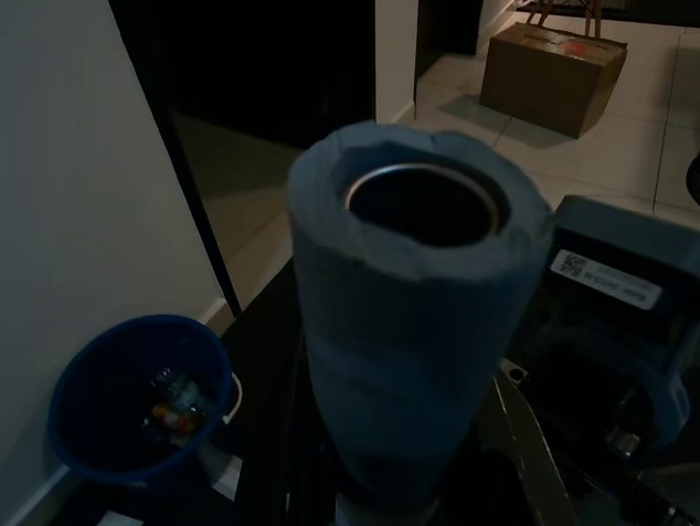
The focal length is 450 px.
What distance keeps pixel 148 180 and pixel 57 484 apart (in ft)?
1.701

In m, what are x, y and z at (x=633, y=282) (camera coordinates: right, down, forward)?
(0.089, 0.006, 0.139)

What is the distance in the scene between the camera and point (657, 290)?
136mm

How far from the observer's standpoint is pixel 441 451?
0.066 m

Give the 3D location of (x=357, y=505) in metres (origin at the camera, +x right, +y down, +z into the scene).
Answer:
(0.001, 0.042, 0.076)

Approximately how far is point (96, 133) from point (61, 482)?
0.567 meters

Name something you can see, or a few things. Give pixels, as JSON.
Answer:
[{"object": "QR code", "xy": [573, 265]}]

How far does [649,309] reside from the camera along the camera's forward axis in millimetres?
139

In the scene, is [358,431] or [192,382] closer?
[358,431]

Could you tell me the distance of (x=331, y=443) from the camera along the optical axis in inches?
2.67

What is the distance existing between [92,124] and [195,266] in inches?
13.00

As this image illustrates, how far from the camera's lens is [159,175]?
2.368 feet

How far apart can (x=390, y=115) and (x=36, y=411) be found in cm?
115.6

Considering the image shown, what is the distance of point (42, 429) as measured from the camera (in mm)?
674

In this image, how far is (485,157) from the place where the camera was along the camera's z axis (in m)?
0.064

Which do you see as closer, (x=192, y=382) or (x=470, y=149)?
(x=470, y=149)

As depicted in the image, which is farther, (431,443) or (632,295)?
(632,295)

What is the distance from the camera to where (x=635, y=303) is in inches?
5.49
